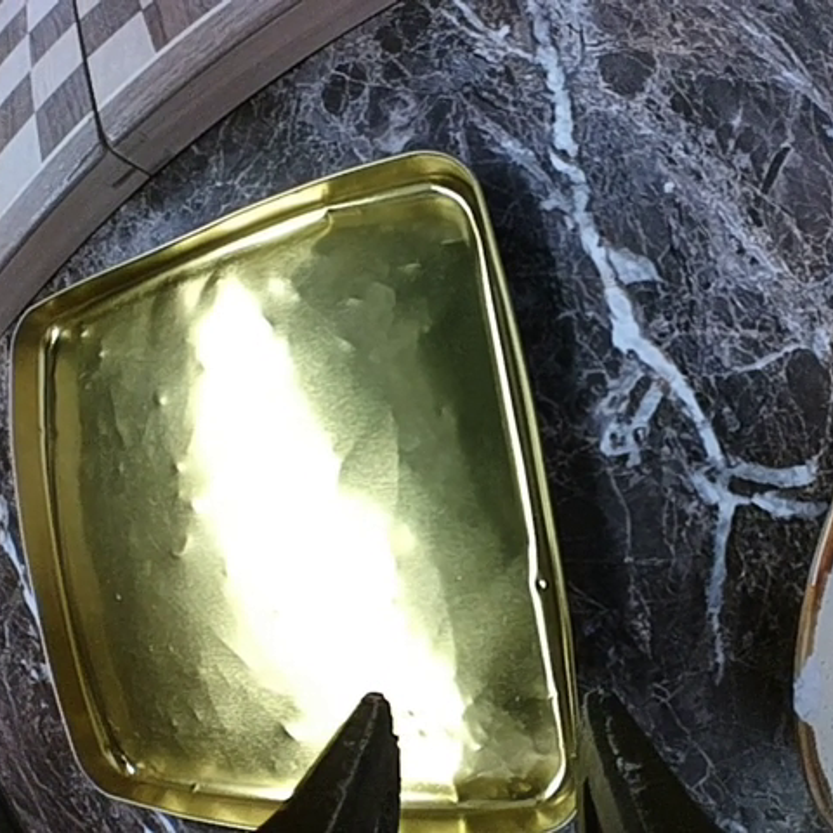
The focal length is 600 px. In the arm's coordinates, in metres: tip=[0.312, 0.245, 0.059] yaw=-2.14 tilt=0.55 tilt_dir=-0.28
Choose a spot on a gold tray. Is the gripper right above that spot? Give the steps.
Gold tray: pixel (287, 516)
Spot straight below the gripper: (520, 645)
Error right in the image ≈ -0.063 m
Error up in the image ≈ 0.031 m
Image right, in the arm's axes = (cos(yaw), sin(yaw)) = (cos(-2.14), sin(-2.14)) = (-0.539, -0.842)
Image up, in the arm's axes = (-sin(yaw), cos(yaw)) = (0.842, -0.539)
Move = error right · image right + error up · image up = -0.063 · (-0.539, -0.842) + 0.031 · (0.842, -0.539) = (0.060, 0.036) m
New position = tip + move = (0.312, 0.245) + (0.060, 0.036) = (0.372, 0.281) m
Distance to move = √(0.060² + 0.036²) = 0.070 m
Lined up (within 0.02 m)? 0.070 ≥ 0.02, so no
